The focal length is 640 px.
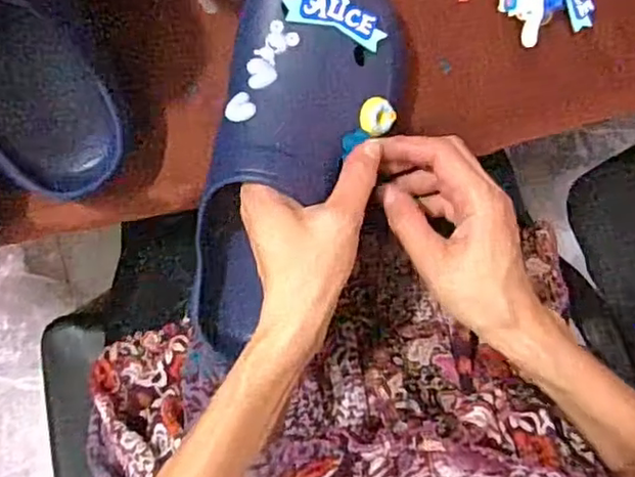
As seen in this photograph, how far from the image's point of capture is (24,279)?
1.035 meters

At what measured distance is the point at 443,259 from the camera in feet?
1.230

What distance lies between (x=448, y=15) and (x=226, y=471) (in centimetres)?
32.7

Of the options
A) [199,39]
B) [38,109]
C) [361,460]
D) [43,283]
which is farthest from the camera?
[43,283]

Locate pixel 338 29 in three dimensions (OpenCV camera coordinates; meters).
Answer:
(0.013, -0.127, 0.370)

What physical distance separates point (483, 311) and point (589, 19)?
0.231 metres

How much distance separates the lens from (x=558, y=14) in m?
0.435

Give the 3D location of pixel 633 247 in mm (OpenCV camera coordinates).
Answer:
(343, 6, 698)

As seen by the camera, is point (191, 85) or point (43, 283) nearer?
point (191, 85)

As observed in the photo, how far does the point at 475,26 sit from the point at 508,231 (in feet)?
0.552

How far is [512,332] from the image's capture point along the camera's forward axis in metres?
0.369

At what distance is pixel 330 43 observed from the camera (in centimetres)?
37.2

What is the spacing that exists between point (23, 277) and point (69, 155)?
70.9 cm

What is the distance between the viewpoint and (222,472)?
36.6 centimetres

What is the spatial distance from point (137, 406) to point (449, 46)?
14.99 inches

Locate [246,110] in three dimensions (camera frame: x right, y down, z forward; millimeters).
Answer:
(-42, -76, 367)

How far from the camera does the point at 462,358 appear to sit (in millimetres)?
487

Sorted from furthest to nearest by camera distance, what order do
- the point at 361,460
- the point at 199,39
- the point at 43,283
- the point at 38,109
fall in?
1. the point at 43,283
2. the point at 199,39
3. the point at 38,109
4. the point at 361,460

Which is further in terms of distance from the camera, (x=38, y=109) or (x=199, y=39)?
(x=199, y=39)

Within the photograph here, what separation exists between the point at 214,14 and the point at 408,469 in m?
0.312

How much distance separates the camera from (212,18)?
437 millimetres

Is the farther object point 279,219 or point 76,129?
point 76,129

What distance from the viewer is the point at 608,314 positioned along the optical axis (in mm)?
701
